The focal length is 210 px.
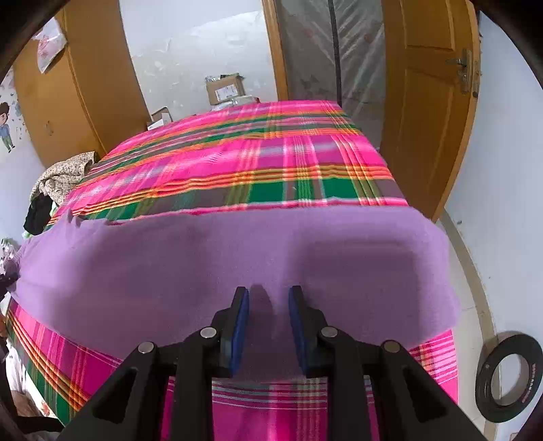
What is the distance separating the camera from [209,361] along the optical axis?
6.5cm

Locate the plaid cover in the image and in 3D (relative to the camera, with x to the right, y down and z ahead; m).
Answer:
[258,159], at (-0.015, -0.107, 0.270)

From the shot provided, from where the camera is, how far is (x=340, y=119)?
1.168 ft

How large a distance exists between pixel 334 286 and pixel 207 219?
122mm

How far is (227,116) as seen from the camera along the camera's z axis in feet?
1.52

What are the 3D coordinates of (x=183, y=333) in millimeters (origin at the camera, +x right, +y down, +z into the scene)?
(-58, 64, 121)

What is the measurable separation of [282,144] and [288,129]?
2.65 inches

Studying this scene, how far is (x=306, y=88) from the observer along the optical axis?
4.055ft

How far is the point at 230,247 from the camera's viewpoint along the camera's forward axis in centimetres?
16.1

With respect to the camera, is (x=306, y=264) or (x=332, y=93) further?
(x=332, y=93)

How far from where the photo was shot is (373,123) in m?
1.38

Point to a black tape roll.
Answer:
[509, 377]

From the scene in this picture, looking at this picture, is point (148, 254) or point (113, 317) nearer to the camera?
point (113, 317)

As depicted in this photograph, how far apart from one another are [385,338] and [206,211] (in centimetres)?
19.9

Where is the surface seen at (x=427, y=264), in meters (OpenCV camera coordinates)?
(0.118, 0.020, 0.122)

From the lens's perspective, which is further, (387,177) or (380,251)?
(387,177)

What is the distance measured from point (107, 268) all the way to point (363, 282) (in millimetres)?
231

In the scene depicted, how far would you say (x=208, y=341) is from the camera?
71 mm

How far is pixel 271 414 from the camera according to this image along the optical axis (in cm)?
8.9

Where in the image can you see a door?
(427, 102)
